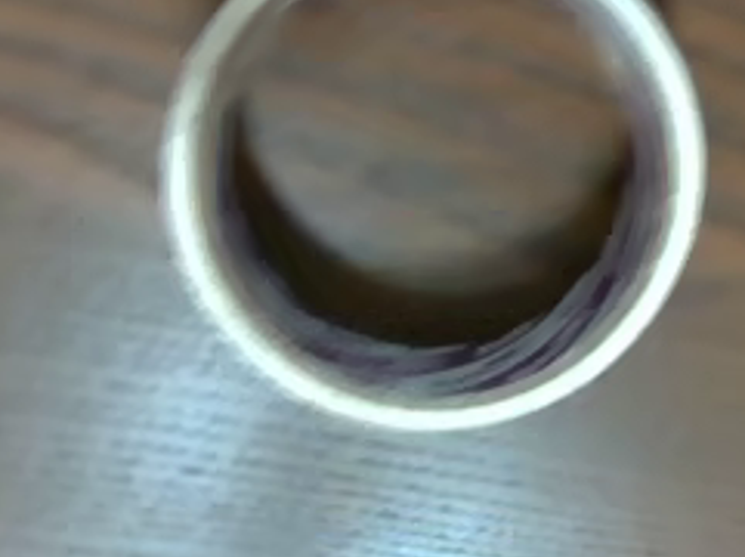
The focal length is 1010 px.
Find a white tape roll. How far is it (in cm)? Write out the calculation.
Location: (378, 382)
Endpoints: (165, 167), (703, 167)
Span in pixels = 703 - 165 = 538 px
Physical span ≈ 8.9 cm
Depth = focal length * physical span / span in pixels = 1010 * 8.9 / 538 = 16.7 cm
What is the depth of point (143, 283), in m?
0.191
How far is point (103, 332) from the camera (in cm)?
19.3
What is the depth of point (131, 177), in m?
0.185
